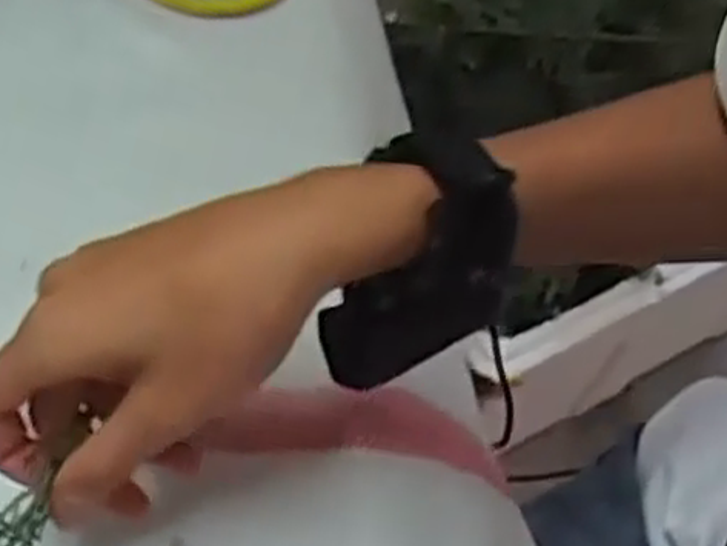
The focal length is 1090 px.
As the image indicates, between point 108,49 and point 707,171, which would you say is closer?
point 707,171

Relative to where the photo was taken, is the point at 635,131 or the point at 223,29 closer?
the point at 635,131

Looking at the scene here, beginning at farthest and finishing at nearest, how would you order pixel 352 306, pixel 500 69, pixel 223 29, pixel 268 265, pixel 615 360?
pixel 615 360 > pixel 500 69 > pixel 223 29 > pixel 352 306 > pixel 268 265

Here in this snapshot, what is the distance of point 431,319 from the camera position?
1.312 feet

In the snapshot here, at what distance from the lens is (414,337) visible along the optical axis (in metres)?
0.404

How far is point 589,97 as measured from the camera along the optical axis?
979mm

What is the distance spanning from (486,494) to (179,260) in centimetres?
21.3

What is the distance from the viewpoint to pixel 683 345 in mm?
1279

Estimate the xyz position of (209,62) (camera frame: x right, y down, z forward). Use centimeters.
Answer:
(-8.3, -11.4, 58.7)

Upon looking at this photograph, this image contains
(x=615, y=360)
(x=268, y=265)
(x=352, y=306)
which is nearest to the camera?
(x=268, y=265)

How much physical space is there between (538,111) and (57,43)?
20.62 inches

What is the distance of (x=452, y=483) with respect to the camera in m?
0.480

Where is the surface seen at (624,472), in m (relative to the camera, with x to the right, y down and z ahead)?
(0.134, 0.104, 0.588)

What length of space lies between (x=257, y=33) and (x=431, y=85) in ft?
1.364

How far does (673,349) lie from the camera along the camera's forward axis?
4.168 ft

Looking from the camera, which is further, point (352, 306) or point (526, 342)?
point (526, 342)

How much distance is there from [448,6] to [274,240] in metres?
0.672

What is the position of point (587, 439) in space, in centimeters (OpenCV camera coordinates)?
(25.2, 19.0, 128.6)

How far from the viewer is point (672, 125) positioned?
1.368 feet

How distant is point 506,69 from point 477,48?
0.031m

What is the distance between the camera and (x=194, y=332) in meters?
0.335

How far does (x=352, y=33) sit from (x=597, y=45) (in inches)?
14.68

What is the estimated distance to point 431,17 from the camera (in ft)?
3.200
